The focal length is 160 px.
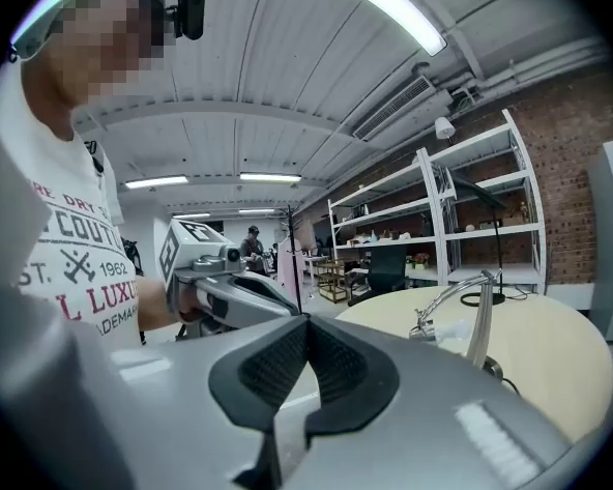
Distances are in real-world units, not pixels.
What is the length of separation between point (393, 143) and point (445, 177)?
959 millimetres

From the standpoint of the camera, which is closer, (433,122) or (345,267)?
(433,122)

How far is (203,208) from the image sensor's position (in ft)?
13.76

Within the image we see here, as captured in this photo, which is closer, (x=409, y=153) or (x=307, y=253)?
(x=409, y=153)

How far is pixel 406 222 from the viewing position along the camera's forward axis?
6.964 feet

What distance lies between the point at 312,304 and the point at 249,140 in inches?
114.83

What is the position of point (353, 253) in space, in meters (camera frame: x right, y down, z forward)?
(0.988, 0.177, 3.172)

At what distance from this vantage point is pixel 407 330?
44.1 cm

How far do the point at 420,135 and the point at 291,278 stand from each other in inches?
107.43

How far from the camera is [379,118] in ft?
4.93

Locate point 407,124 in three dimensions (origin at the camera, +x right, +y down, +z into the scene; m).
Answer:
(1.302, -1.547, 1.465)

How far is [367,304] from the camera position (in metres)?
0.74

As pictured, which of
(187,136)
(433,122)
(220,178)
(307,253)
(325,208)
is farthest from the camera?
(307,253)

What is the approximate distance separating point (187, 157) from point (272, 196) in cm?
275.1

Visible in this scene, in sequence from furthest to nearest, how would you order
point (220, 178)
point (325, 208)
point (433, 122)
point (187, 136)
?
point (325, 208), point (220, 178), point (187, 136), point (433, 122)

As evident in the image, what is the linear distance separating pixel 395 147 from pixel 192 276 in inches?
109.97

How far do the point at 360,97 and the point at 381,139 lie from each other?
26.12 inches

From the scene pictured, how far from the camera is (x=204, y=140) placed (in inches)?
70.15

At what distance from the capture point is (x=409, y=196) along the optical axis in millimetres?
2006

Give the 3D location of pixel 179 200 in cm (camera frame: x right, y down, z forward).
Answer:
(-355.4, -121.2, 355.8)

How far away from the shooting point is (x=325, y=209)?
13.254ft

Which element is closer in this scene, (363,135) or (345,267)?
(363,135)

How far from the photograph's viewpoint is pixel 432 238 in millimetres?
1301
